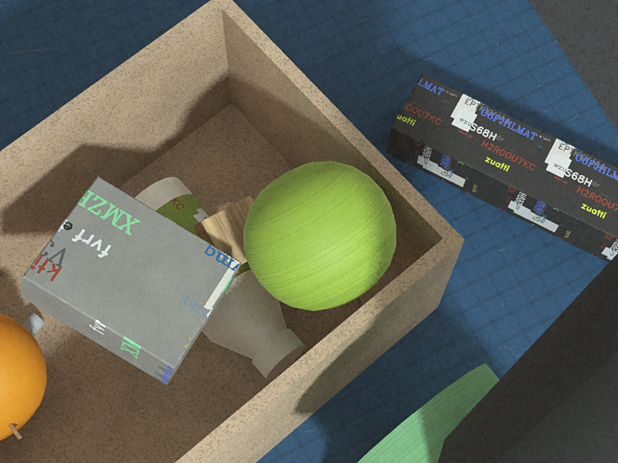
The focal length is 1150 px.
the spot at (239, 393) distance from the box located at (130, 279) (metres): 0.129
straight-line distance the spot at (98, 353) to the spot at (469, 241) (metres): 0.242
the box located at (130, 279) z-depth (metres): 0.597
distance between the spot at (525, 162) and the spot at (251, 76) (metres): 0.177
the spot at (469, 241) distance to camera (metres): 0.731
